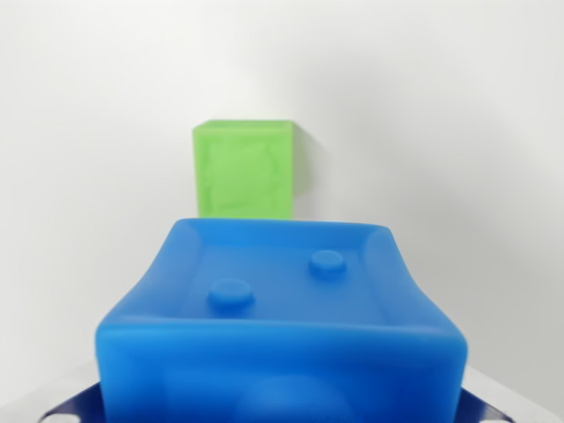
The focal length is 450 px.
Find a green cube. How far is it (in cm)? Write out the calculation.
Position in the image: (241, 156)
Edge pixels: (196, 169), (292, 169)
Span in pixels = 292 - 196 = 96 px
Real span ~ 5.2 cm
Depth = focal length * real span / span in pixels = 450 * 5.2 / 96 = 24.4 cm
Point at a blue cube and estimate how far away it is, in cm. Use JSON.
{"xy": [206, 339], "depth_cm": 6.7}
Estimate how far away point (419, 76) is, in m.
0.277
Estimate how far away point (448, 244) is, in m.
0.308
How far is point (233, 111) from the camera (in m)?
0.283
